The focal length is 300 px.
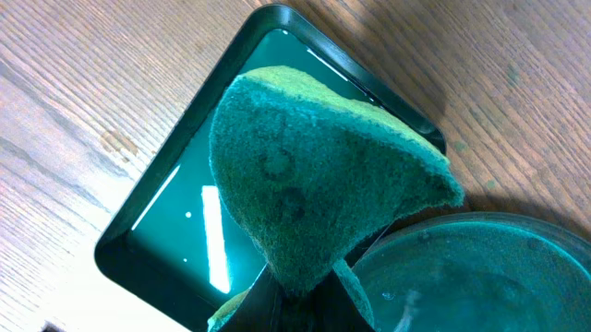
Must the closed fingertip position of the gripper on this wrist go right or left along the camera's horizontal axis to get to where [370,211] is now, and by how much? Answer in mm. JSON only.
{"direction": "right", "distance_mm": 18}

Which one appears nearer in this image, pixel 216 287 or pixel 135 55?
pixel 135 55

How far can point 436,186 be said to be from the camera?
69 millimetres

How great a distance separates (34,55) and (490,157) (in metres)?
0.426

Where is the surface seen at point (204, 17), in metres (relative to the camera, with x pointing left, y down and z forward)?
(0.080, -0.130, 0.258)

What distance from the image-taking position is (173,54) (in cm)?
26.4

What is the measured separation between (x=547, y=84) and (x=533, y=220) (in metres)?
0.127

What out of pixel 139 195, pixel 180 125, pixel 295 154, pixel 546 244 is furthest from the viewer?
pixel 546 244

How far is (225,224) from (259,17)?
0.188 m

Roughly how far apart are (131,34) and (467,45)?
0.296 m

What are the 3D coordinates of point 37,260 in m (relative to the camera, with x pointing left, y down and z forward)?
(0.263, 0.095, 0.300)

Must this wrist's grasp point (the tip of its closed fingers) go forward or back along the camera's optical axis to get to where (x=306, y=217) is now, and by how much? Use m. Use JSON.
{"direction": "back", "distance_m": 0.025}

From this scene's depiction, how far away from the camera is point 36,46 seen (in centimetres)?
26.2

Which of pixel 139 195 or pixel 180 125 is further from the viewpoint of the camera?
pixel 139 195

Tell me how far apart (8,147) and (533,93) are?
1.600ft

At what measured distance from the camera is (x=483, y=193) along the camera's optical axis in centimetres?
28.7

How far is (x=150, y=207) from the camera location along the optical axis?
0.289 m

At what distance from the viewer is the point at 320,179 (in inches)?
2.71

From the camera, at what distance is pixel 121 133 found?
10.87 inches

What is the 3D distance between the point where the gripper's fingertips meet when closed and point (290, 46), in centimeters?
21.6

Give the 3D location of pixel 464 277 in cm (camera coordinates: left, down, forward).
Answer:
(-16.9, 11.2, 30.0)

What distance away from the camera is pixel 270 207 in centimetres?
7.1

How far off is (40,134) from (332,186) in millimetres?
325

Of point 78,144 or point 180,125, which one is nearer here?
point 180,125

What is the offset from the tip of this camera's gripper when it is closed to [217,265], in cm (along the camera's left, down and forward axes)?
(8.0, 6.6, 20.6)

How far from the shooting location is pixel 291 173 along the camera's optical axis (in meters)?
0.069

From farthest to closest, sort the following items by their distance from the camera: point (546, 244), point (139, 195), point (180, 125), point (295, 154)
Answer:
1. point (546, 244)
2. point (139, 195)
3. point (180, 125)
4. point (295, 154)
